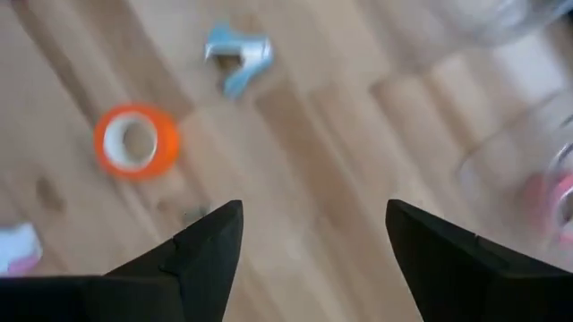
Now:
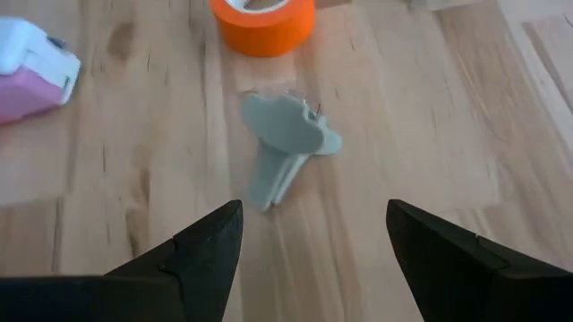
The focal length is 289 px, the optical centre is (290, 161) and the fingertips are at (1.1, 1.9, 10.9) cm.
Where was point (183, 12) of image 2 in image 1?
[83, 159]
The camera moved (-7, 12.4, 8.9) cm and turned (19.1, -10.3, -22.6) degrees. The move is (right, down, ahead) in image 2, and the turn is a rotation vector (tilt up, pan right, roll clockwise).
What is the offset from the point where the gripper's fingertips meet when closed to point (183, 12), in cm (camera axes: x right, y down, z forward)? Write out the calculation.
Match in image 1: (83, 159)
Lens distortion: small
Without the rotation = (83, 159) rotated by (-19.1, 10.3, 22.6) degrees = (148, 187)
Parallax in y = 187 − 12 = 175 px
Pixels from centre = 187 − 161 = 26 px
Depth = (focal length × move down − pixels from centre × move ahead) ÷ parallax = (289 × 12.4 − 26 × 8.9) ÷ 175 = (3583.6 − 231.4) ÷ 175 = 3352.2 ÷ 175 = 19.2 cm
Right of the camera = (x − centre x) × depth ÷ focal length = (183 − 290) × 19.2 ÷ 289 = -7.1 cm
Down from the camera = (y − centre y) × depth ÷ focal length = (12 − 161) × 19.2 ÷ 289 = -9.9 cm
From the fingertips = (right, down, depth) − fingertips = (-7.1, -9.9, 19.2) − (1.1, 1.9, 10.9) = (-8.2, -11.8, 8.3) cm
Between the fingers? no
